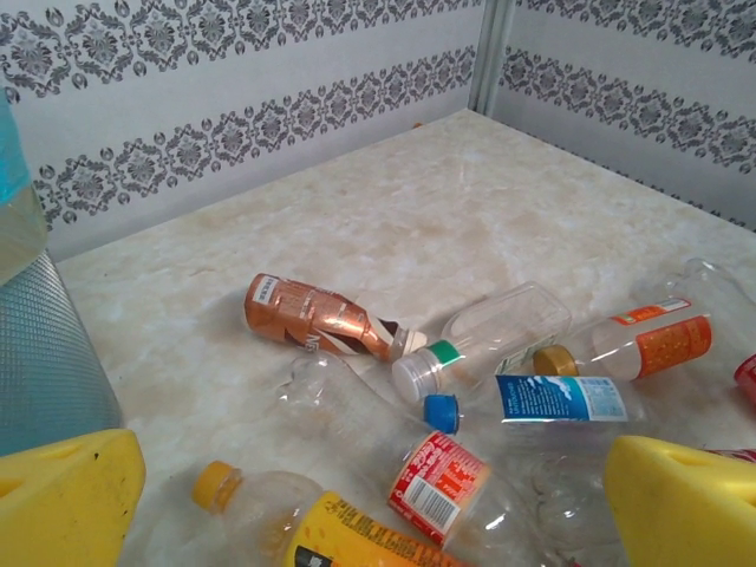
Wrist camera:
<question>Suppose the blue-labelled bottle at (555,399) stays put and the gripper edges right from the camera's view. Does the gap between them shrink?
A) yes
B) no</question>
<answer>A)</answer>
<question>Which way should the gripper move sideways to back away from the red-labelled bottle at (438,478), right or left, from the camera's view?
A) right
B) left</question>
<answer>B)</answer>
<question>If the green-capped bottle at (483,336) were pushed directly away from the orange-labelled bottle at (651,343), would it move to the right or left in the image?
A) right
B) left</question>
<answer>B)</answer>
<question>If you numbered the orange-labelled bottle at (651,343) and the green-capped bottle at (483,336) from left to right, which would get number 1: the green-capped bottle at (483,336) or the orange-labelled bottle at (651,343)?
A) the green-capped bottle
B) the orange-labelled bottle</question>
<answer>A)</answer>
